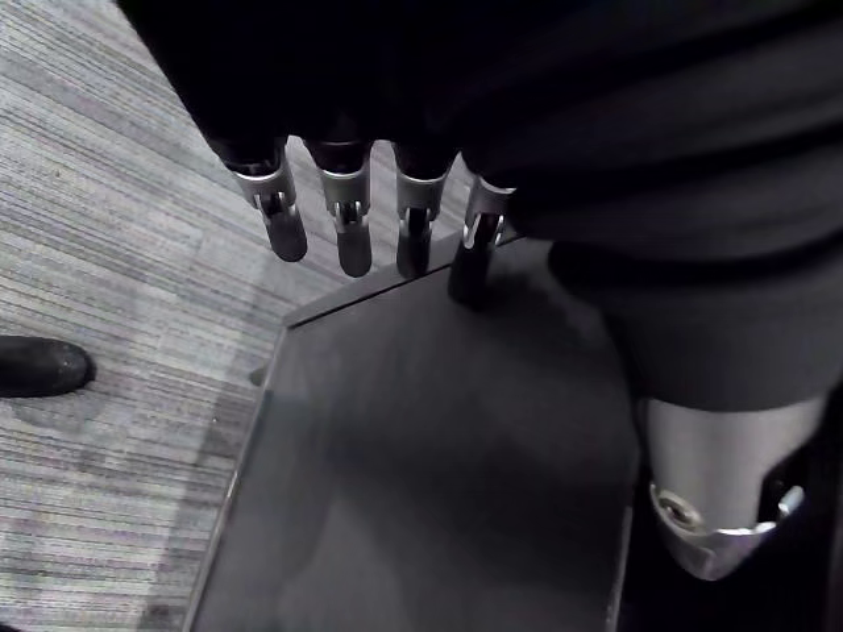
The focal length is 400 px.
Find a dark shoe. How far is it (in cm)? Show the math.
Pixel: (40, 365)
Edge pixels: (48, 339), (48, 395)
Size in pixels = 395 - 339 = 56 px
Real size ~ 6.4 cm
Distance = focal length * real size / size in pixels = 400 * 6.4 / 56 = 45.7 cm
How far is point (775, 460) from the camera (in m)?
0.066
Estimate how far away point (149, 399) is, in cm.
50.9
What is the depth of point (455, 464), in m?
0.148
